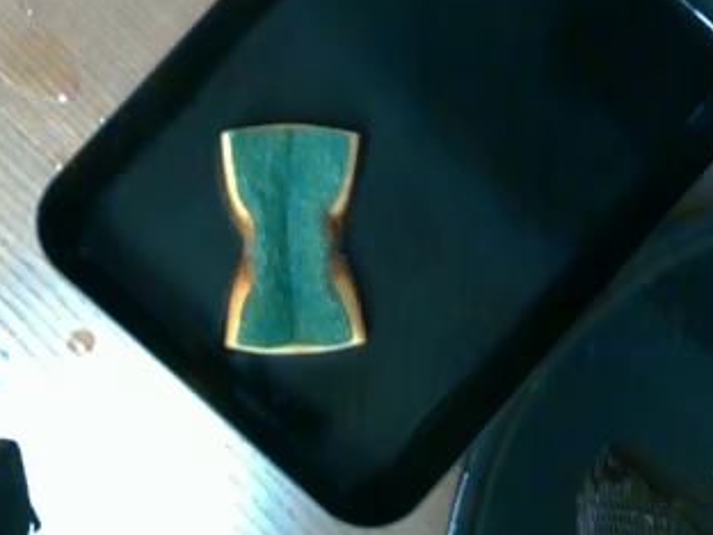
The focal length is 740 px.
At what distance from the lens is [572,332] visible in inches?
12.80

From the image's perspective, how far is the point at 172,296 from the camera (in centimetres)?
32.0

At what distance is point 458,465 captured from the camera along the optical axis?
1.092ft

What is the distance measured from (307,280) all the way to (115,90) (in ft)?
0.398

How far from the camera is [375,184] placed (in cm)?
32.6

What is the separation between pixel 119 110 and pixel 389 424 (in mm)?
173

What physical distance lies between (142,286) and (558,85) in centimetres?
20.3

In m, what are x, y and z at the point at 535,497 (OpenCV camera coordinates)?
(0.076, 0.098, 0.331)

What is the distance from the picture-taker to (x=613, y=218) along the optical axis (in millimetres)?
333

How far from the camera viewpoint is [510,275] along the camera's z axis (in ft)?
1.084

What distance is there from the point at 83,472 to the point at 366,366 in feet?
0.431

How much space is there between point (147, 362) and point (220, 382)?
1.33 inches

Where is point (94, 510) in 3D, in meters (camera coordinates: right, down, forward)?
(-0.114, 0.105, 0.321)

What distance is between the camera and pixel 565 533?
33.3 centimetres

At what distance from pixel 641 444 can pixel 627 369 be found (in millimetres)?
33

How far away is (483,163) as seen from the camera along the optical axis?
0.329m

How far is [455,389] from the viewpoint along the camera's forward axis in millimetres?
329

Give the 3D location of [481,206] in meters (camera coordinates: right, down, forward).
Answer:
(0.054, -0.027, 0.329)
